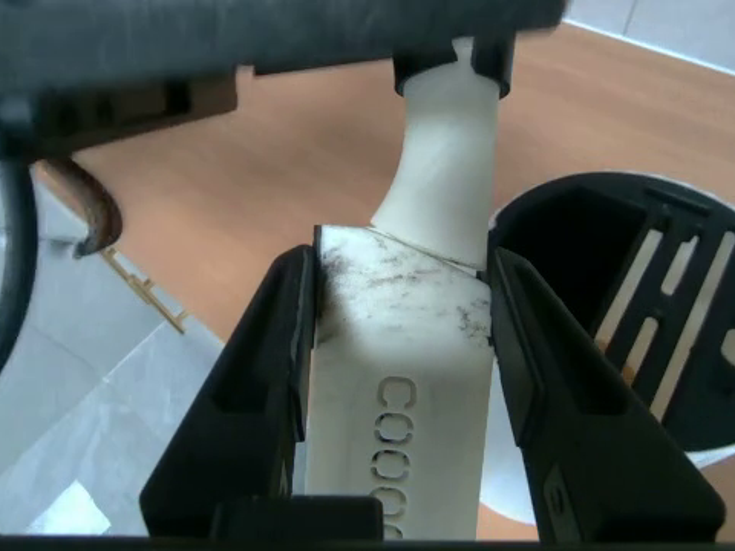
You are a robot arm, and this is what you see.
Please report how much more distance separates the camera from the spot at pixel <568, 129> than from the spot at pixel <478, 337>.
The gap is 0.469 m.

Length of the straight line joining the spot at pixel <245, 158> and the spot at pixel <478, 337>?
I get 0.560 m.

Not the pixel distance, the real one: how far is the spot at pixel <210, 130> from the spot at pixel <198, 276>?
It's about 0.240 m.

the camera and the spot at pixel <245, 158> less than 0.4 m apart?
no

